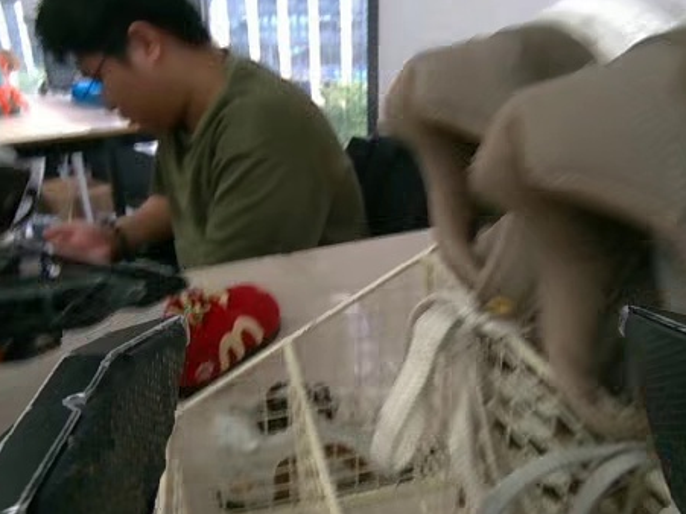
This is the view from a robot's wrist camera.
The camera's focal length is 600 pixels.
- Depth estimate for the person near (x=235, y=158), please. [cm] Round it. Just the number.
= 84
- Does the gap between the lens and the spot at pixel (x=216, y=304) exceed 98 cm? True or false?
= False.
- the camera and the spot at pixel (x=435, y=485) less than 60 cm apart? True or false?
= True.
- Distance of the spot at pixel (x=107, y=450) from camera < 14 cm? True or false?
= True.
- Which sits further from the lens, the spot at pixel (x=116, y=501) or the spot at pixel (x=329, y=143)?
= spot at pixel (x=329, y=143)
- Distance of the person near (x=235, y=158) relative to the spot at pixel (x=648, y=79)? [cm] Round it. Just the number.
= 75
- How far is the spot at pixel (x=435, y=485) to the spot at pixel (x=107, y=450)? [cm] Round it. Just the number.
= 32
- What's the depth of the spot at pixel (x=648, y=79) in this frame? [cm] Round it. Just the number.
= 13
